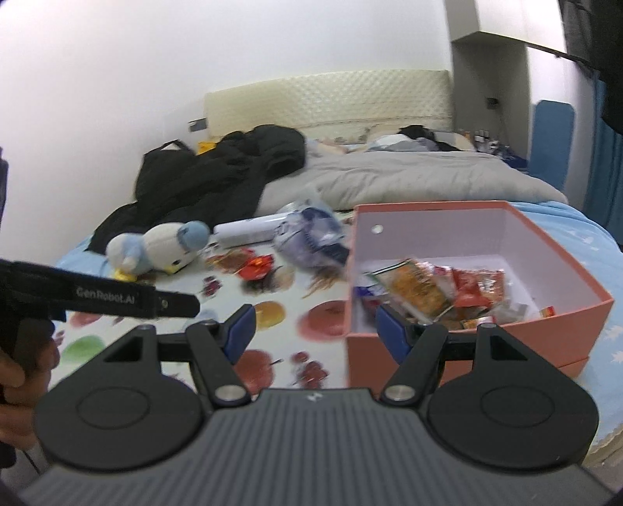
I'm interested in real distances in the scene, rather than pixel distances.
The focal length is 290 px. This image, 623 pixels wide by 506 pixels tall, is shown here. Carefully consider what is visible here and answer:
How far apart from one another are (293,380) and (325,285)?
8.12 inches

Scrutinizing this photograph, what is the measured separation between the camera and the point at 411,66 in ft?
5.569

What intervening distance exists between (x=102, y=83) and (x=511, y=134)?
2.747 metres

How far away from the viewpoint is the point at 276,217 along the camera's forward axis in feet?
2.169

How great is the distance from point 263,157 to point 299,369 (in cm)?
69.5

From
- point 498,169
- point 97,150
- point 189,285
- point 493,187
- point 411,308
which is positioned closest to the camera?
point 411,308

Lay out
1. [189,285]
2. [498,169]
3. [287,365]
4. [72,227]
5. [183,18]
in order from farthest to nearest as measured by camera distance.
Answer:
[183,18]
[72,227]
[498,169]
[189,285]
[287,365]

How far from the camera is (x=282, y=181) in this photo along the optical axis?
0.834 meters

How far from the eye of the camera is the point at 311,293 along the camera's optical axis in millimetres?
482

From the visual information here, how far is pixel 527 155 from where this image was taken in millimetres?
1442

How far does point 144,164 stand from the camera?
80.6 centimetres

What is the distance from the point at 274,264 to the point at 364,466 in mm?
553

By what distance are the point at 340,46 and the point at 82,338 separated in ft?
6.943

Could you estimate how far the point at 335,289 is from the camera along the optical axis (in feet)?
1.602

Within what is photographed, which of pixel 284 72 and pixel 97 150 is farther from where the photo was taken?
pixel 284 72

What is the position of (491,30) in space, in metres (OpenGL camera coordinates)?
(1.015, 1.220, -1.096)

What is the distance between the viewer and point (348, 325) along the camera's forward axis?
0.238 m

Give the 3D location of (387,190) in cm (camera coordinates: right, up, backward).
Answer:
(19.9, 13.9, -77.8)

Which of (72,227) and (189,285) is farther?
(72,227)

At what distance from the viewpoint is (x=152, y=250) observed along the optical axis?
0.536 m

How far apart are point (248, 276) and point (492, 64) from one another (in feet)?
7.221

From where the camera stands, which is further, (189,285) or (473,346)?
(189,285)

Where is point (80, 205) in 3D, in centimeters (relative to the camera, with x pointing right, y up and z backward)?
(-130.9, 19.8, -120.0)
